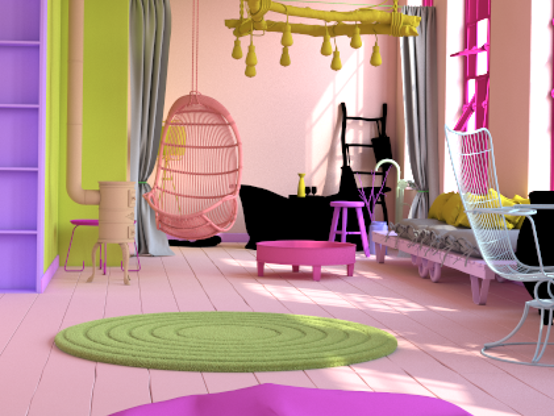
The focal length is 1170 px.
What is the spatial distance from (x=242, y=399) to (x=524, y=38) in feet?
25.4

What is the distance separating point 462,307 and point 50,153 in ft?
12.0

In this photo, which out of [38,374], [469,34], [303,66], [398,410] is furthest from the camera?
[303,66]

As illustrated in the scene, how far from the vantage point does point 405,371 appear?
575 cm

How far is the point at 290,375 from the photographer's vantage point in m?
5.58

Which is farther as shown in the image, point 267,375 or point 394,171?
point 394,171

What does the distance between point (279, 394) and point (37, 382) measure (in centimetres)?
284

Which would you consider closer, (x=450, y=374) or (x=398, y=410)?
(x=398, y=410)

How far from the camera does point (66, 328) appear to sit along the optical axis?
6720mm

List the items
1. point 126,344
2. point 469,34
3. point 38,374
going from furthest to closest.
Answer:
point 469,34 → point 126,344 → point 38,374

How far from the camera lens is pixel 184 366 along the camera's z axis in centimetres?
565

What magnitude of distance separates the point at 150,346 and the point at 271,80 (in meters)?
8.61

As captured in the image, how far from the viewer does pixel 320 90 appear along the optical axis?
14.4 metres

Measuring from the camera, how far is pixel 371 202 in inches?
524

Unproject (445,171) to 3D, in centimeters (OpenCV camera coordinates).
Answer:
(178, -39, 1237)

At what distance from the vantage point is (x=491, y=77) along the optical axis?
10775 mm

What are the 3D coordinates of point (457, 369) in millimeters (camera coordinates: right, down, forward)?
(895, 799, 5835)

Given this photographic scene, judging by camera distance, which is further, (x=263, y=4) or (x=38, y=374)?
(x=263, y=4)

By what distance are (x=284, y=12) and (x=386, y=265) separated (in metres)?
3.21

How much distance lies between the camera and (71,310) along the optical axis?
7805mm

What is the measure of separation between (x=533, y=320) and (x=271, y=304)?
5.98ft

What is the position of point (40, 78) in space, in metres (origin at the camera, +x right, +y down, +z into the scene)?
(-1.76, -0.97, 8.64)

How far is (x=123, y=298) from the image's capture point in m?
8.53
